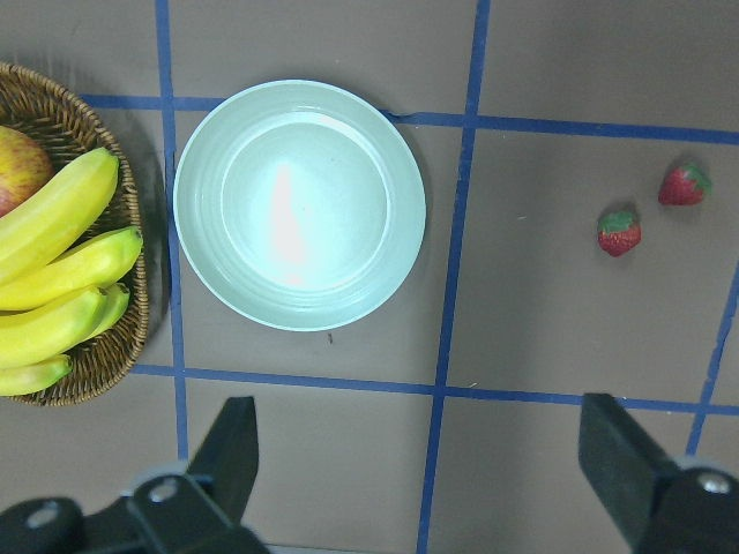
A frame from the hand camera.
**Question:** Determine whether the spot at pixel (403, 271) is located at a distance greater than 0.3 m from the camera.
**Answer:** Yes.

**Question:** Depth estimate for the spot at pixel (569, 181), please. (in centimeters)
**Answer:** 43.2 cm or so.

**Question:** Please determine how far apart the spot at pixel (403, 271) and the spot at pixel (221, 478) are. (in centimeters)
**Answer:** My estimate is 33.0 cm.

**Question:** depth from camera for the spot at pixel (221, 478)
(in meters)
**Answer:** Roughly 0.113 m.

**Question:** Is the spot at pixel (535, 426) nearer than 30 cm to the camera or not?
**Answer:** No.

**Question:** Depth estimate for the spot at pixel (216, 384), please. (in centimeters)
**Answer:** 50.0 cm.

